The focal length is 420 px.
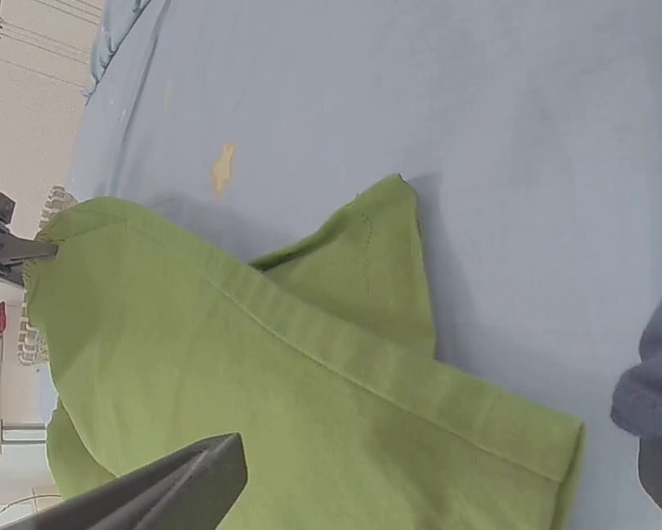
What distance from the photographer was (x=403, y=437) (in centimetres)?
10.9

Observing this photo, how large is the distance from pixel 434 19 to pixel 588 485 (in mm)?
172

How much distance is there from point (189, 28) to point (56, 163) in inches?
100.92

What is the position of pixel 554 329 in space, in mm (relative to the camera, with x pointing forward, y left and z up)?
(102, -58, -18)

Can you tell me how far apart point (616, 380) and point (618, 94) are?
78 mm

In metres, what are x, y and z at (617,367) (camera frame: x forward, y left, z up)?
(0.087, -0.068, -0.027)

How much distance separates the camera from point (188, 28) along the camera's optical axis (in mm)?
442

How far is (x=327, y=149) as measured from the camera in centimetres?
19.3

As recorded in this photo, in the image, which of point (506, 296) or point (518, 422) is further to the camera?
point (506, 296)

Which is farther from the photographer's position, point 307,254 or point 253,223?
point 253,223

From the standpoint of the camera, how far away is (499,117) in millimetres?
124

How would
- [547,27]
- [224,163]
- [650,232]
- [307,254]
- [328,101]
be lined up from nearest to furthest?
[650,232] → [547,27] → [307,254] → [328,101] → [224,163]

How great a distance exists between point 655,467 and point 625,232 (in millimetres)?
57

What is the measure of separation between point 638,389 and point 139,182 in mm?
478

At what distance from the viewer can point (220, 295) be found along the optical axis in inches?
7.25

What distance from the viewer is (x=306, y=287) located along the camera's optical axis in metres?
0.165

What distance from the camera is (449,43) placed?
5.70 inches

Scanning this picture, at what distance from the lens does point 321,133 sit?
0.198 meters

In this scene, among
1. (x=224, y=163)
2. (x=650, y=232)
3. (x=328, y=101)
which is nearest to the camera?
(x=650, y=232)

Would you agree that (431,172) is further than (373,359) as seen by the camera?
Yes

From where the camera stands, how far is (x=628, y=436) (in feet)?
0.272

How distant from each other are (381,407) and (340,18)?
19.2 cm

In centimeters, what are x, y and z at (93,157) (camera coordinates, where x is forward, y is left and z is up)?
(80.4, 48.0, 20.2)
